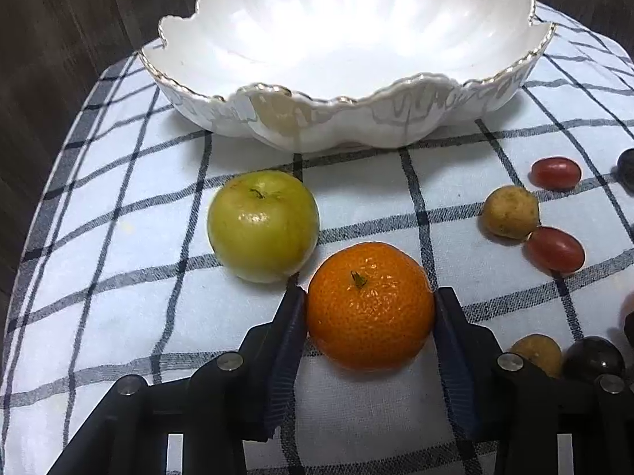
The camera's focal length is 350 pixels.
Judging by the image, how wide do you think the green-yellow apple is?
Approximately 4.5 centimeters.
